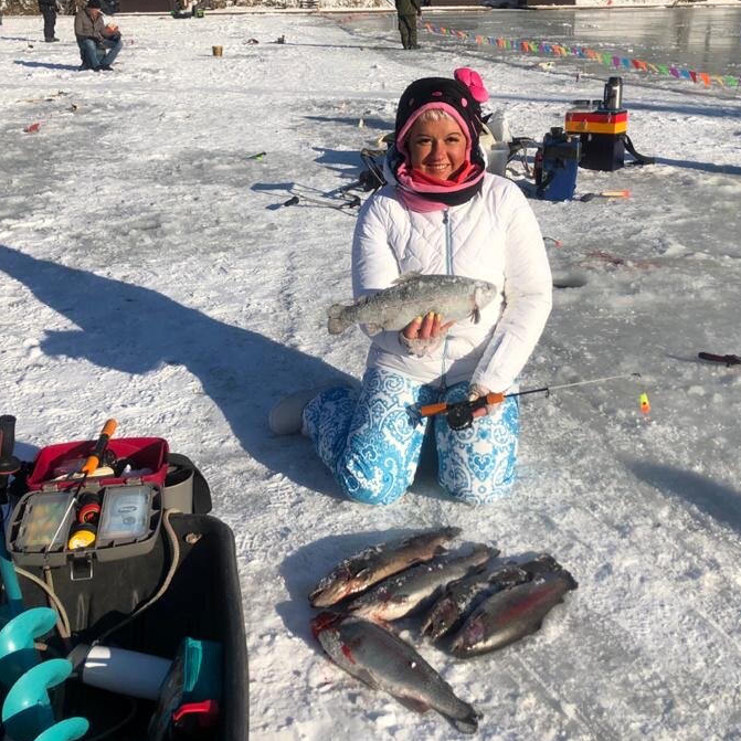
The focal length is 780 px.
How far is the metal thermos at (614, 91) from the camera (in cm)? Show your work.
Edge pixels: (614, 76), (611, 110)
Physical span across the view ≈ 34.6 cm
Span in pixels = √((614 − 611)² + (110 − 76)²) = 34 px
Distance from the camera = focal length × physical span / span in pixels = 780 × 34.6 / 34 = 793.8 cm
